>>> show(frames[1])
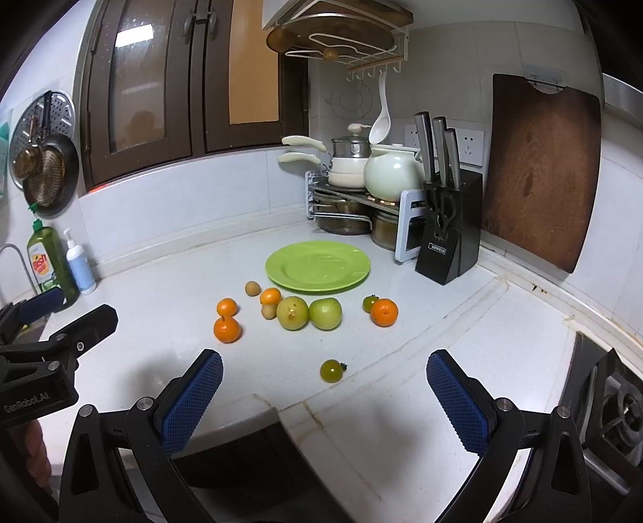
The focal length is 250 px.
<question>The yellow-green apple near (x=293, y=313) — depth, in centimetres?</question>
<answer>34.9</answer>
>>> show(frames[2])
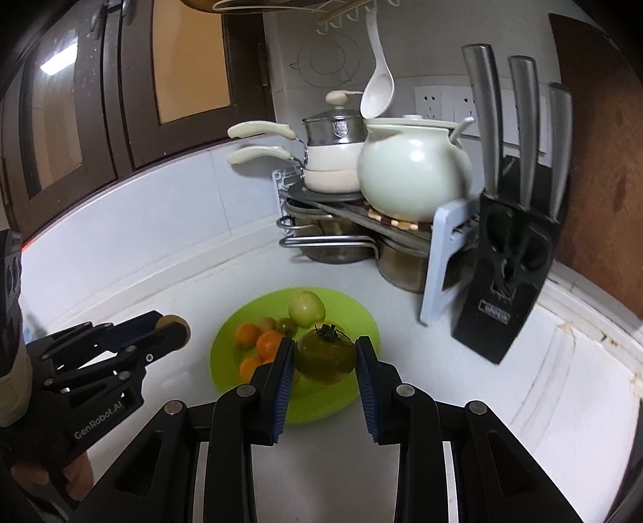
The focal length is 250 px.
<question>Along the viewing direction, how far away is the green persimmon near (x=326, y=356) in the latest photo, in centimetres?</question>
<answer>10.3</answer>
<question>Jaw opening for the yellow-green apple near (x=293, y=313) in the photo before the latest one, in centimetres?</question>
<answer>4.7</answer>
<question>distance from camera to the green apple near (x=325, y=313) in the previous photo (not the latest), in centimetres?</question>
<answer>34.9</answer>
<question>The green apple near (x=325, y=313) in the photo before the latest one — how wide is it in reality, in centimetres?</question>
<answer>4.8</answer>
